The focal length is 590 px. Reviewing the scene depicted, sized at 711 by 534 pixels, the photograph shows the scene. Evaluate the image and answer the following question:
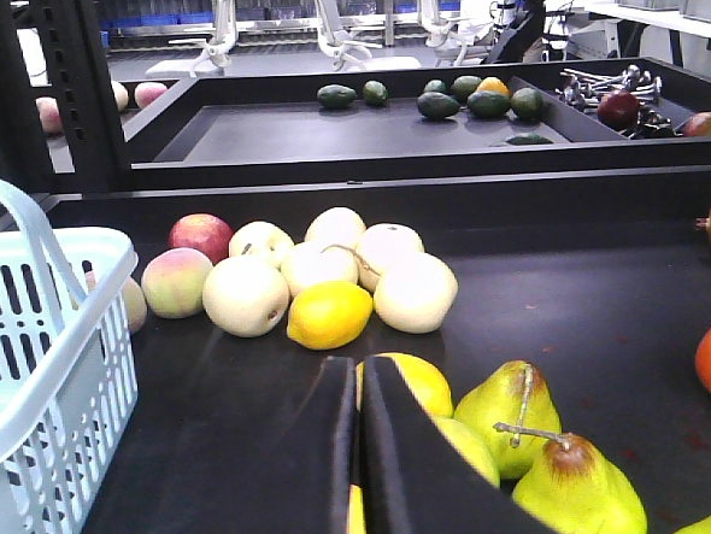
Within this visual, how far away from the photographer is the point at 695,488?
42.9 cm

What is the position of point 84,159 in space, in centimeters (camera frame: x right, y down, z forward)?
(-37.0, -14.7, 81.8)

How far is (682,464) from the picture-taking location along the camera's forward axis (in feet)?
1.47

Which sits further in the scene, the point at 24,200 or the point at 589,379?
the point at 589,379

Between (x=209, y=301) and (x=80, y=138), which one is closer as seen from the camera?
(x=209, y=301)

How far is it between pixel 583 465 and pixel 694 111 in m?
1.22

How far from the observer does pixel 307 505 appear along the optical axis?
69 mm

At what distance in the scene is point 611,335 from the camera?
1.957ft

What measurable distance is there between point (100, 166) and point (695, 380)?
2.473 feet

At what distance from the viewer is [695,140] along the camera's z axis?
901 millimetres

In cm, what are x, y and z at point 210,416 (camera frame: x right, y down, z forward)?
(-12.5, 12.8, 51.8)

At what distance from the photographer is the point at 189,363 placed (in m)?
0.59

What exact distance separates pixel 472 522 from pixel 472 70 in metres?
1.61

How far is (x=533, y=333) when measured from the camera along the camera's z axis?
60.5 cm

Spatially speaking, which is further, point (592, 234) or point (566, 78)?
point (566, 78)

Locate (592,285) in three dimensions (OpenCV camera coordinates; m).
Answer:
(0.270, 0.021, 0.687)

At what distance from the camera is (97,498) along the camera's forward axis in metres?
0.45

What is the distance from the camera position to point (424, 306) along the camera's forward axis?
57.7 cm

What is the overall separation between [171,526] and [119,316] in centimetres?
16.2

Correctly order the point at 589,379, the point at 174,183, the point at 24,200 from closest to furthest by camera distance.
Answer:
the point at 24,200, the point at 589,379, the point at 174,183

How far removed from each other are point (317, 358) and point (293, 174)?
1.309 feet

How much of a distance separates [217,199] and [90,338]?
41.7cm

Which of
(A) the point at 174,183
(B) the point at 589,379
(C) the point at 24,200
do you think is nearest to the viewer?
(C) the point at 24,200
